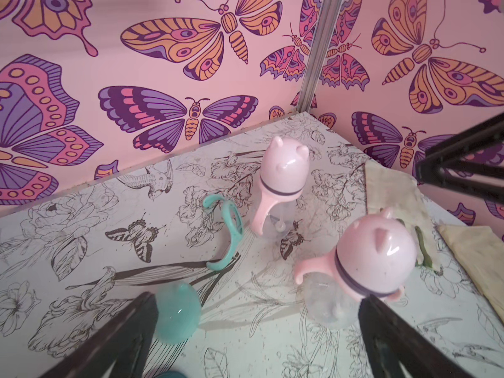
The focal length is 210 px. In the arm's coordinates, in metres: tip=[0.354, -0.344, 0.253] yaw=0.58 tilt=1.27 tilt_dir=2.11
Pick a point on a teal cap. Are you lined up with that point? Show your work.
Teal cap: at (176, 311)
Spot straight below the gripper: (235, 377)
Gap right in the image ≈ -0.078 m
Gap up in the image ≈ 0.052 m
Image right, in the arm's axes = (cos(yaw), sin(yaw)) = (cos(0.58), sin(0.58)) = (0.836, 0.548)
Image up, in the arm's axes = (-sin(yaw), cos(yaw)) = (-0.548, 0.836)
Move = gap right · image right + gap up · image up = -0.078 · (0.836, 0.548) + 0.052 · (-0.548, 0.836) = (-0.094, 0.001) m
Target = tip + move = (0.354, -0.344) + (-0.094, 0.001) = (0.260, -0.343) m
Distance to move = √((-0.094)² + 0.001²) = 0.094 m
Lined up (within 0.02 m)? 0.094 ≥ 0.02, so no
